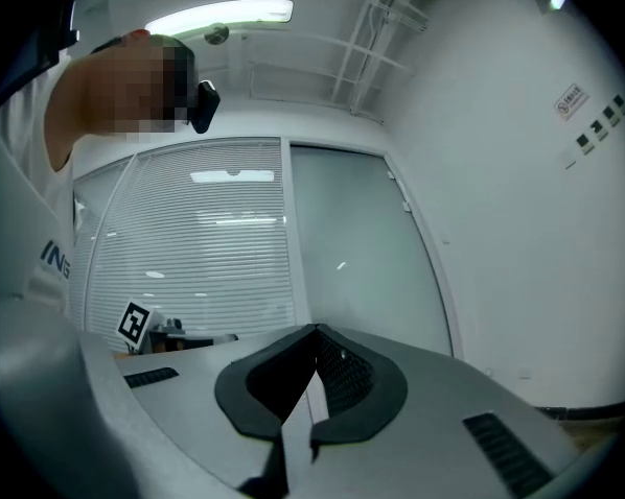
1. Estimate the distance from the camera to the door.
35.7 in
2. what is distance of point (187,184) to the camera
29.9 in
